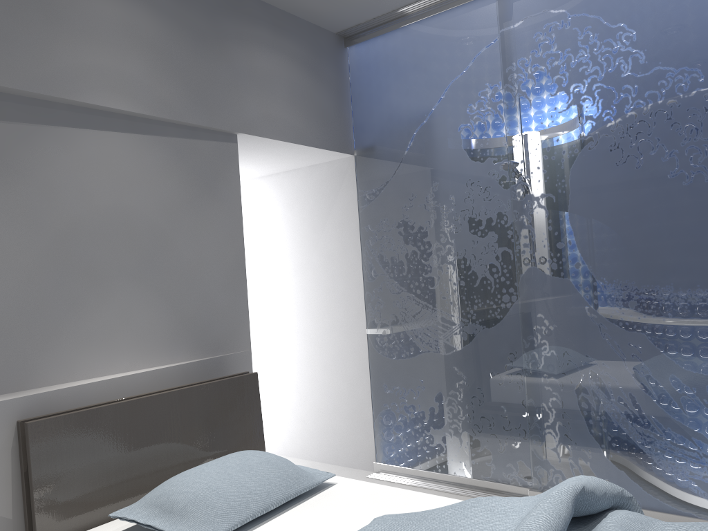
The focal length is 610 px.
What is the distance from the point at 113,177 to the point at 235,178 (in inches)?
26.3

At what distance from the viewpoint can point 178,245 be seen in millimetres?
2812

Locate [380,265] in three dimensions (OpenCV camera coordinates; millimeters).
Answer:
(163, 2, 3748)

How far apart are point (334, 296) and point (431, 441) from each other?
3.60ft

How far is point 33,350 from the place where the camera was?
228 cm

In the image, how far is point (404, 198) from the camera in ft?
11.9

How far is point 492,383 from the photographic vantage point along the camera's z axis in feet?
10.8

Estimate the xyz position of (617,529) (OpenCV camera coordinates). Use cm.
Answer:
(68, 69, 160)

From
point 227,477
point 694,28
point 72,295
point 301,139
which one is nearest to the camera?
point 227,477

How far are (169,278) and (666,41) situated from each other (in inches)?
96.4

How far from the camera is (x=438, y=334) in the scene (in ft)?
11.5

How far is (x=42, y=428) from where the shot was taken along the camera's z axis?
2.08m

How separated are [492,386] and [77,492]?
208 centimetres

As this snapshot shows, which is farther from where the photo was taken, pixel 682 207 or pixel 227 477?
pixel 682 207

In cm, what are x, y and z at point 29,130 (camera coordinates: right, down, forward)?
(-123, -51, 232)

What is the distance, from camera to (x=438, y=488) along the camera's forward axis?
3.47 meters

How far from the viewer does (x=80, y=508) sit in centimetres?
214

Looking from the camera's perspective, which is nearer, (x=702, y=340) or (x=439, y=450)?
(x=702, y=340)

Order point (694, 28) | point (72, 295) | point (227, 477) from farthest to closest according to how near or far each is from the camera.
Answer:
point (694, 28)
point (72, 295)
point (227, 477)

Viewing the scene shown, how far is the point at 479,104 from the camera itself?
3306mm

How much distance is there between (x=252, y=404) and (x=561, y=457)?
1.55m

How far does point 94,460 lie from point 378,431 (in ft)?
6.41

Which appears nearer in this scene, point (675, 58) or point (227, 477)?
point (227, 477)
